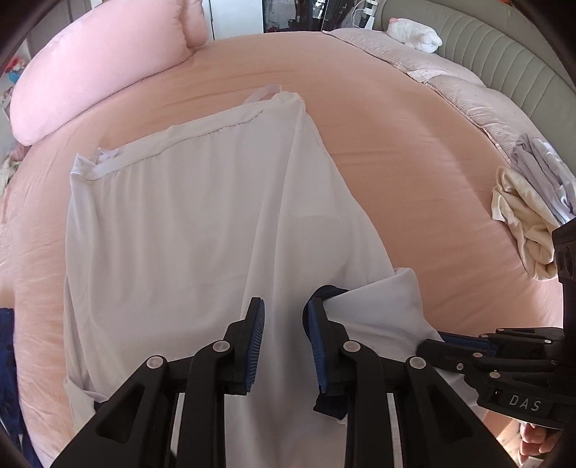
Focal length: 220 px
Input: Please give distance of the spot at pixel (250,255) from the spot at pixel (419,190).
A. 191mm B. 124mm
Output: A
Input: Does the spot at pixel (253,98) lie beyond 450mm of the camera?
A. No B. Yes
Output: A
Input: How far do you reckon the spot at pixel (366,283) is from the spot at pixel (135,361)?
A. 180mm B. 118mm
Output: A
